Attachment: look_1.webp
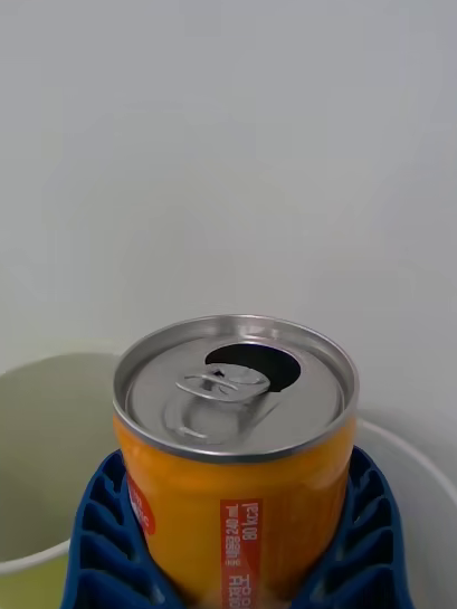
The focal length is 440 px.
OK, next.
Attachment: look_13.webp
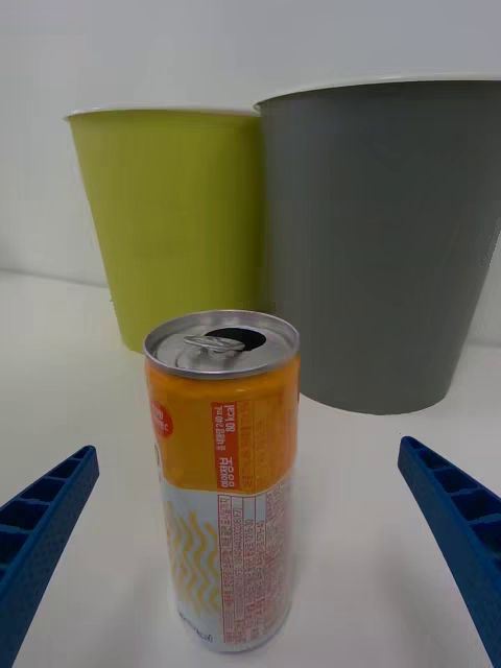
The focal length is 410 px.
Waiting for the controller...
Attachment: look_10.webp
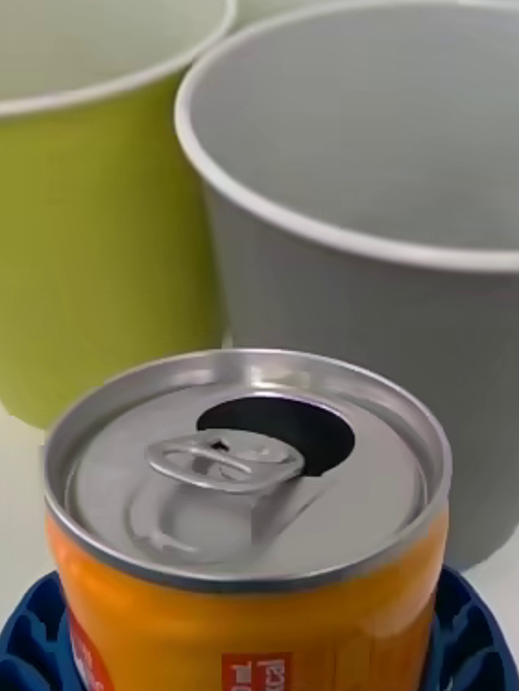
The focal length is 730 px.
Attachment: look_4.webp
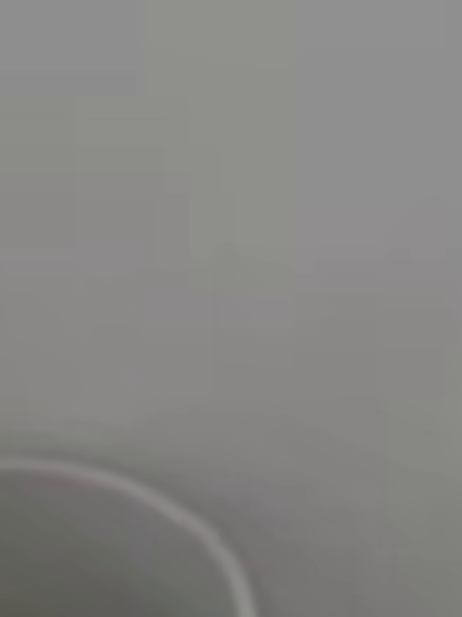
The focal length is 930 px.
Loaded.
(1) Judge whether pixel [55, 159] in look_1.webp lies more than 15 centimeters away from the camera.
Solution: yes
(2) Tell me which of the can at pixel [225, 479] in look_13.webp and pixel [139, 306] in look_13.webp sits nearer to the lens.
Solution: The can at pixel [225, 479] in look_13.webp is in front.
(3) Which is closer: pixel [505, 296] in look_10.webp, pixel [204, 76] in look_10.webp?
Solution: Pixel [505, 296] in look_10.webp sits closer.
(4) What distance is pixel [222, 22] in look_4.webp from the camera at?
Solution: The depth is 31.4 centimeters.
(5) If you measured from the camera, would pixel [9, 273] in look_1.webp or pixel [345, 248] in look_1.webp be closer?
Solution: Looks like pixel [345, 248] in look_1.webp.
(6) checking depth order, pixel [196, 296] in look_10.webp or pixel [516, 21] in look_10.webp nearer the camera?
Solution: Pixel [516, 21] in look_10.webp, I think.
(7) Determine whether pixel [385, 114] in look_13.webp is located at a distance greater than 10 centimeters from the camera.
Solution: yes
